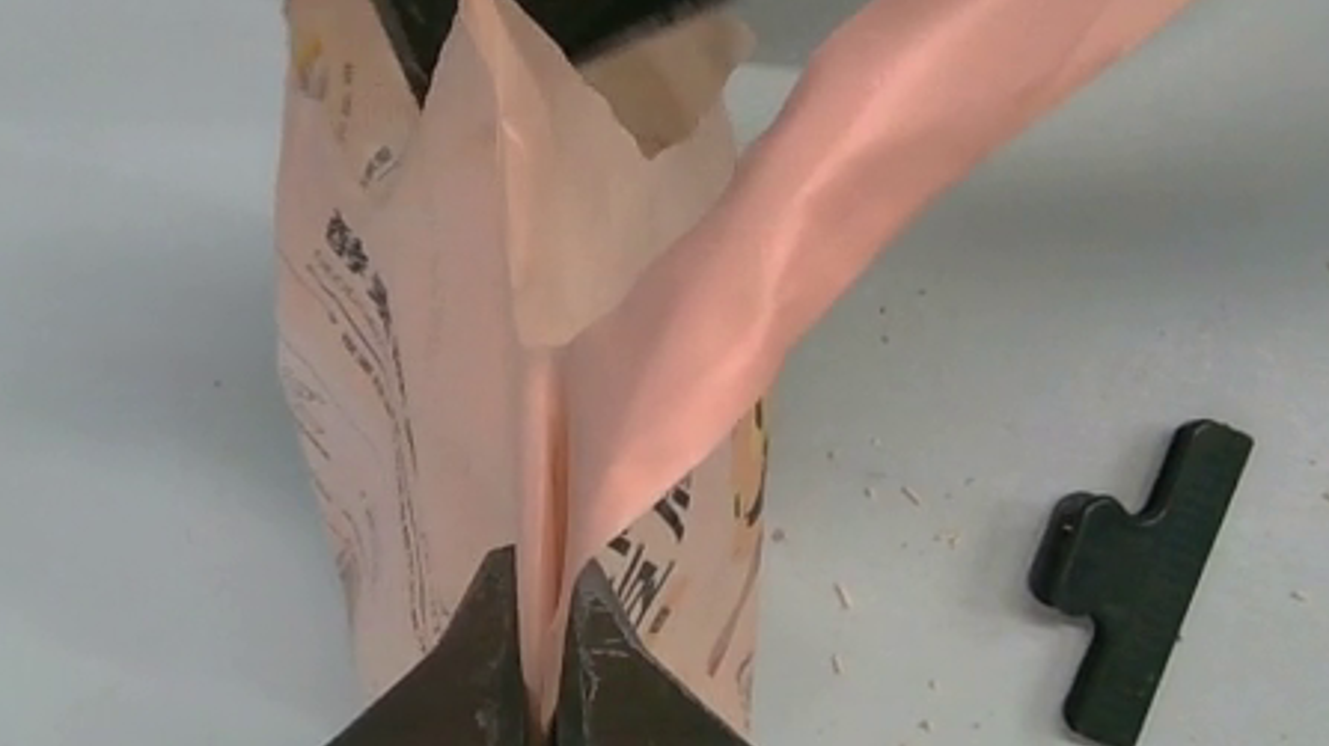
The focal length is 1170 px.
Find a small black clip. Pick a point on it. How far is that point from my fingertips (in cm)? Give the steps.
Where the fingertips would meet: pixel (542, 566), depth ≈ 14.9 cm
Small black clip: pixel (1119, 569), depth ≈ 34.2 cm
Forward = object depth - fingertip depth = 34.2 - 14.9 = 19.3 cm
Right of the fingertips ≈ 16.8 cm
Down from the fingertips ≈ 2.4 cm
Total distance = sqrt(forward^2 + right^2 + down^2) = sqrt(19.3^2 + 16.8^2 + 2.4^2) = 25.7 cm
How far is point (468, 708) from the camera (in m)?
0.10
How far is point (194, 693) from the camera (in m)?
0.43
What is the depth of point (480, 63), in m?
0.15
